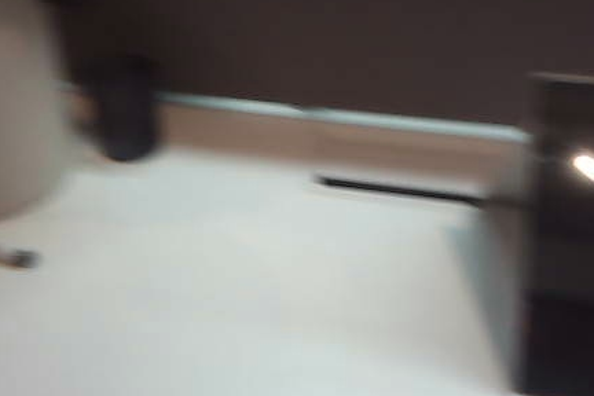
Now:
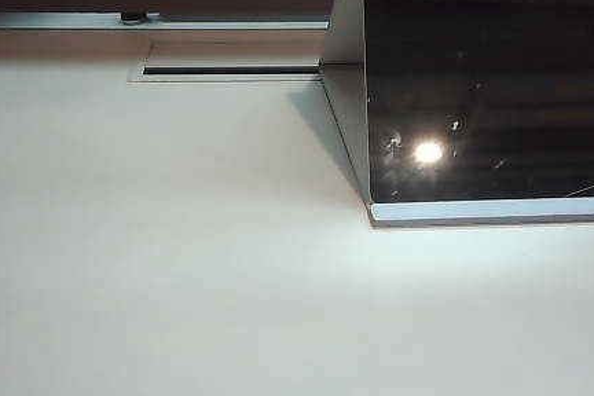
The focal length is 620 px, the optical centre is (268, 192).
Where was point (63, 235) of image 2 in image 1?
[247, 375]
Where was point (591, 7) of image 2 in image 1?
out of view
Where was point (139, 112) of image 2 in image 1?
[311, 233]
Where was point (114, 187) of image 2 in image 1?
[288, 325]
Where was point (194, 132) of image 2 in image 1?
[357, 267]
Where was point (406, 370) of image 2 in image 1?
out of view
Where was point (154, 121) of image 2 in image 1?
[324, 247]
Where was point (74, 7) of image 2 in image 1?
[264, 93]
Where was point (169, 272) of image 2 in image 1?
out of view
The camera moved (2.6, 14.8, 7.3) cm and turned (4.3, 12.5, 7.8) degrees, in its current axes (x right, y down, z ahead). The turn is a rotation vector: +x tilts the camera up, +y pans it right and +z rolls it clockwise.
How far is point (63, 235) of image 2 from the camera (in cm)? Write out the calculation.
Match in image 1: (247, 375)
Lens distortion: small
Corrected for the turn = (247, 375) rotated by (-4.3, -12.5, -7.8) degrees = (137, 444)
Parallax in y = 444 - 235 = 209 px
Pixels from centre = 444 - 192 = 252 px
Depth = (focal length * move down - pixels from centre * move ahead) / parallax = (620 * 14.8 - 252 * 7.3) / 209 = (9176 - 1839.6) / 209 = 7336.4 / 209 = 35.1 cm
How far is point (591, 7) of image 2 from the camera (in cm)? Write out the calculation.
Match in image 1: out of view, so can't triangulate
Estimated depth: about 39.7 cm
